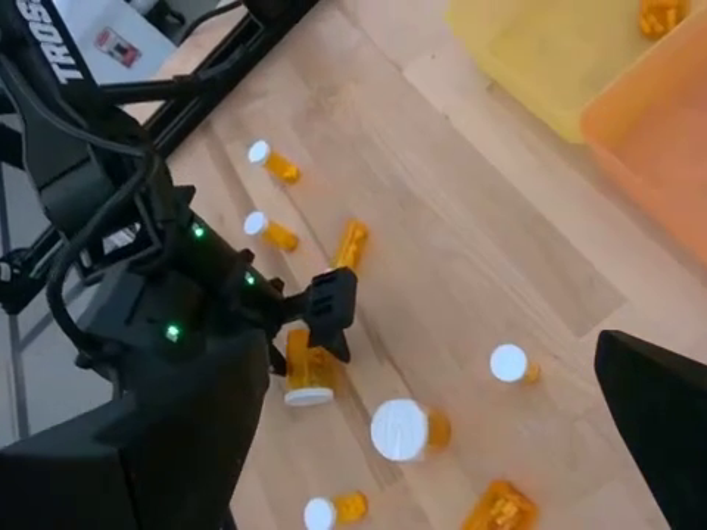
The approach-axis offset between the TCP and the white cap at 401,418 is 7.7 inches.
